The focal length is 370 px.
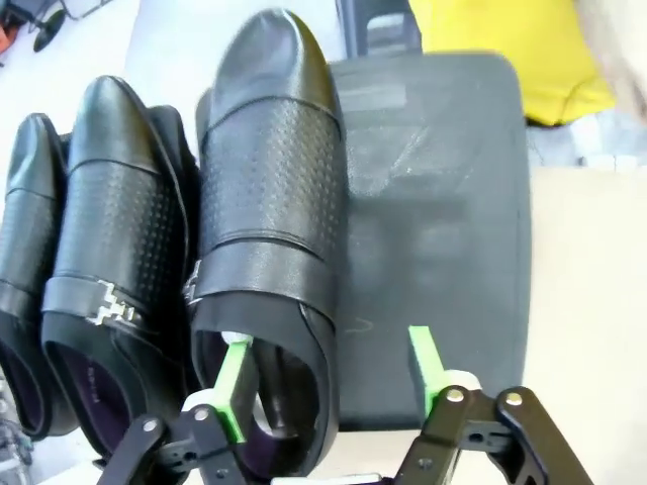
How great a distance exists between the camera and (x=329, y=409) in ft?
0.51

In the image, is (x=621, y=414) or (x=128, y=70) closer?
(x=621, y=414)

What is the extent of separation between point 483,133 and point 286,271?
0.15m

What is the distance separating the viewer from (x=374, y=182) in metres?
0.22

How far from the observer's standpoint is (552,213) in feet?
0.95

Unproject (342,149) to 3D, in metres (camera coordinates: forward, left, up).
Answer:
(0.199, -0.009, 0.055)

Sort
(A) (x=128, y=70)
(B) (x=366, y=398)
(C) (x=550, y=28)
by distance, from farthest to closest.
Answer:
(A) (x=128, y=70) > (C) (x=550, y=28) > (B) (x=366, y=398)

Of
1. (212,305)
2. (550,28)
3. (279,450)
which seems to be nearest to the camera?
(212,305)

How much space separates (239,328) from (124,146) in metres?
0.15

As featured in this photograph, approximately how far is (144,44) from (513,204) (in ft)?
6.44

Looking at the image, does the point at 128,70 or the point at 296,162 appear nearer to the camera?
the point at 296,162

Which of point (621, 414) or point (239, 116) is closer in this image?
point (239, 116)

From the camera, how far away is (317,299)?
154mm

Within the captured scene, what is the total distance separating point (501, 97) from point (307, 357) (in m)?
0.19

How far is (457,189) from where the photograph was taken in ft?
0.69

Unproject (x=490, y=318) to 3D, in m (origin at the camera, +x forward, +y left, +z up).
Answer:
(0.222, -0.109, -0.046)

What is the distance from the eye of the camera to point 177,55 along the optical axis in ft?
4.79

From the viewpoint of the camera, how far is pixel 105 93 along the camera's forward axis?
8.01 inches

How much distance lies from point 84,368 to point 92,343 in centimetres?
7.4

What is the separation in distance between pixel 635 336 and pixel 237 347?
0.37m

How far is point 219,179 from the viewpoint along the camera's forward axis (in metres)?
0.18

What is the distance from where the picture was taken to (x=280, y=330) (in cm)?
14.1

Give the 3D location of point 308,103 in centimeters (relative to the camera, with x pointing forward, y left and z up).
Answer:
(18.0, 0.8, 7.5)
